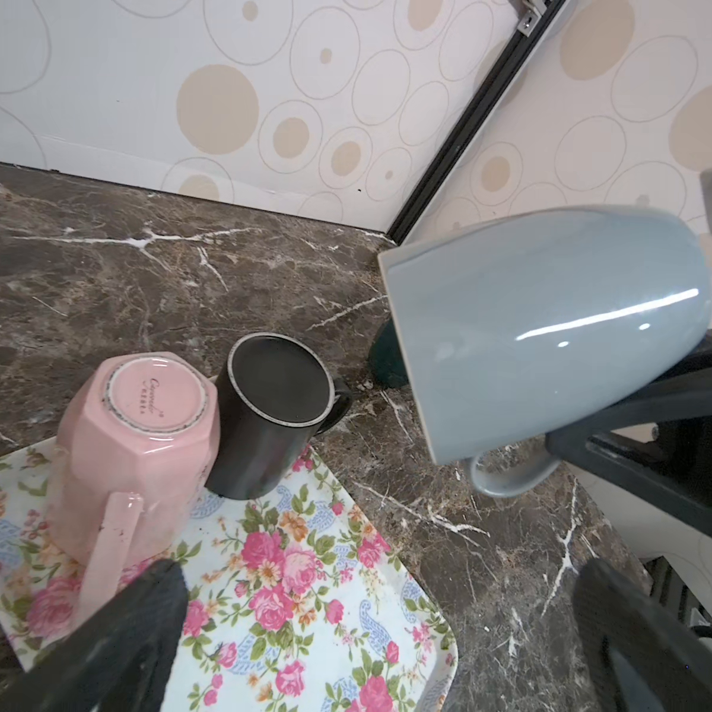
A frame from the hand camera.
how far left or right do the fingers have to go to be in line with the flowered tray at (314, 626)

0.043 m to the left or so.

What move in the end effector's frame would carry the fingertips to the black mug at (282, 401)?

Go 0.061 m to the left, 0.058 m down and 0.166 m forward.

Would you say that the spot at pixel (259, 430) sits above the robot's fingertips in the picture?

Yes.

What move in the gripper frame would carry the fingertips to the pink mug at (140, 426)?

In the gripper frame, the offset from the fingertips to the pink mug at (140, 426) is 0.111 m to the left, 0.025 m down and 0.096 m forward.

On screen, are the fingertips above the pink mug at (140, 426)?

No.

